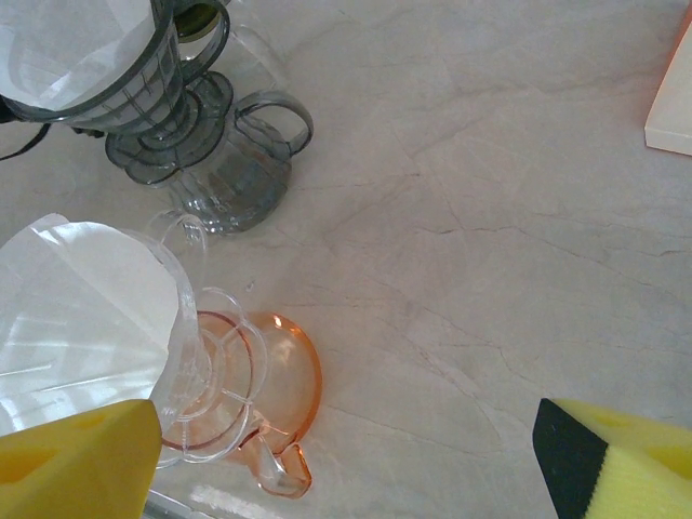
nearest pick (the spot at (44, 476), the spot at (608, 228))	The spot at (44, 476)
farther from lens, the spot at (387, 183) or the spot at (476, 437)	The spot at (387, 183)
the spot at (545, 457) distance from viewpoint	0.089 m
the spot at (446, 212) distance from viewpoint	0.319 m
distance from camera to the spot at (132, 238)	0.161 m
